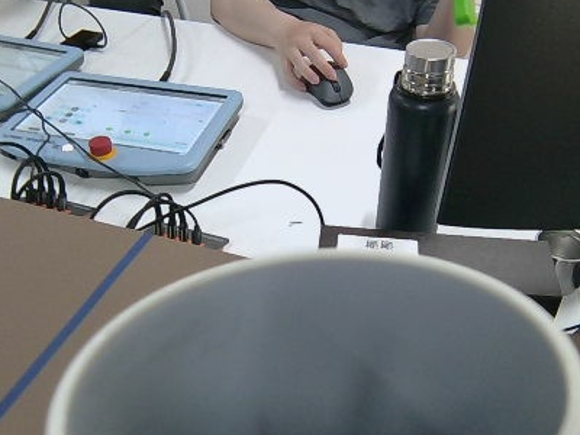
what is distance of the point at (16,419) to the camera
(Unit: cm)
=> Around 46.6 cm
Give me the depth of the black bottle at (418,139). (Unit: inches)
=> Around 26.7 in
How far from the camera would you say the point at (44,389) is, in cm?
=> Around 48.7 cm
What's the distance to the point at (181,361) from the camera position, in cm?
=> Around 13.6 cm
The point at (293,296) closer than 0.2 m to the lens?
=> Yes
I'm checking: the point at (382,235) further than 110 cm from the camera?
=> No
